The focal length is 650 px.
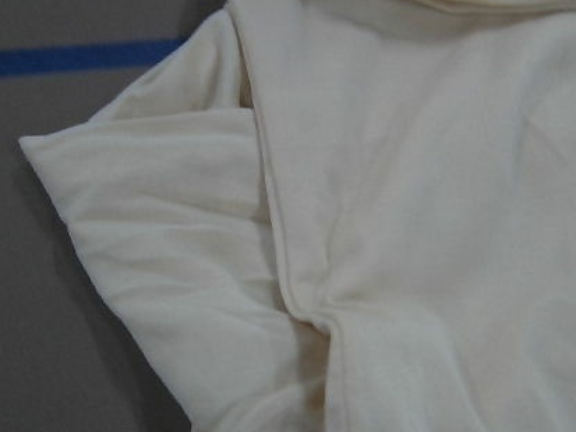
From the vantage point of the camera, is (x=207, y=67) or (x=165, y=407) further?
(x=207, y=67)

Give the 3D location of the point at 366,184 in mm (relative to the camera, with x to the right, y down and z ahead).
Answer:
(25, -10, 208)

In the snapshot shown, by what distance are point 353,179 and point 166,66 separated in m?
0.070

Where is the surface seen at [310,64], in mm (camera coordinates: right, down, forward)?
(8, -51, 222)

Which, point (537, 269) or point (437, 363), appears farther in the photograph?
point (537, 269)

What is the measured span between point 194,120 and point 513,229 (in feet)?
0.357

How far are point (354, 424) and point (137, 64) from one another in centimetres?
14.4

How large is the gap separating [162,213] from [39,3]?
0.098 m

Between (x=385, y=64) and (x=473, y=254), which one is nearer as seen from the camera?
(x=473, y=254)

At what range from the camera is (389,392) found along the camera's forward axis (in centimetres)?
16.2

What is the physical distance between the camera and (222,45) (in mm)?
215

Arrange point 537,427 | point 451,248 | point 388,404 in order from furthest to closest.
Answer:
point 451,248
point 537,427
point 388,404

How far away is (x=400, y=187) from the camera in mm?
206

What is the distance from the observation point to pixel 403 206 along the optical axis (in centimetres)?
20.2

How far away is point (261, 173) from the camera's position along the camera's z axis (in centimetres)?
20.0

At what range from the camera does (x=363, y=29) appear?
0.769 feet

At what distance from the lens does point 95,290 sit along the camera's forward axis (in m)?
0.201

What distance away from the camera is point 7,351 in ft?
0.627

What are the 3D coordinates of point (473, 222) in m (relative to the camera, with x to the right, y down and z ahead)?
(0.059, 0.002, 0.208)

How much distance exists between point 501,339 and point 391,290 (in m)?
0.036

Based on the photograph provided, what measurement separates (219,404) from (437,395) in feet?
0.188

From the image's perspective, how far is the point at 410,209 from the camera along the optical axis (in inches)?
7.96

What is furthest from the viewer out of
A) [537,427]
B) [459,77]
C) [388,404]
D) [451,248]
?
[459,77]
